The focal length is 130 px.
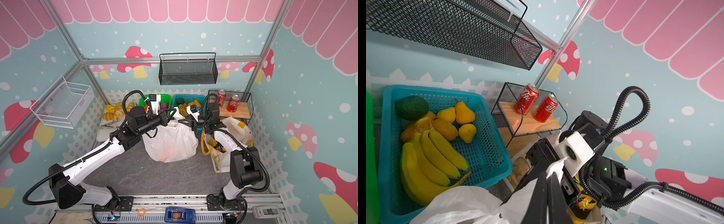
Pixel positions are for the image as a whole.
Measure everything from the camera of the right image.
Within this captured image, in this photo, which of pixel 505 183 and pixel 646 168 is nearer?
pixel 505 183

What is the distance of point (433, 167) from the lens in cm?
33.7

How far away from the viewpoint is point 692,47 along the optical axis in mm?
433

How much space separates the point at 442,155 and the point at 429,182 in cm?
9.2

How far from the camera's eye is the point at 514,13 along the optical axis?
414 mm

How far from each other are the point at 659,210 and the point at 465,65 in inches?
24.95

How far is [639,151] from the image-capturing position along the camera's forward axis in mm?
532

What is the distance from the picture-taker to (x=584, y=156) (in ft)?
0.47

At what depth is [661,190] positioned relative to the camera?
222 mm

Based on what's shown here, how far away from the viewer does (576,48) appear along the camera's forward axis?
2.198 feet

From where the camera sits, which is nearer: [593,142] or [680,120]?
[593,142]

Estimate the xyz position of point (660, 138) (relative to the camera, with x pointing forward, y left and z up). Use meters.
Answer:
(0.492, -0.447, -0.111)

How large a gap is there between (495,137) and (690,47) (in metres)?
0.75

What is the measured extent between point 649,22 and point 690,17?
11.1cm

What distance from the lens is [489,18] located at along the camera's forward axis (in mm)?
379

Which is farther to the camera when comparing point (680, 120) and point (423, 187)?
point (680, 120)

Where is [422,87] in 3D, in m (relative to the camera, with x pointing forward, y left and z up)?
(0.404, 0.406, 0.063)

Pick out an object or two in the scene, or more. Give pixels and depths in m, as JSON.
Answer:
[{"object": "teal basket", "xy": [489, 155], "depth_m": 0.448}]
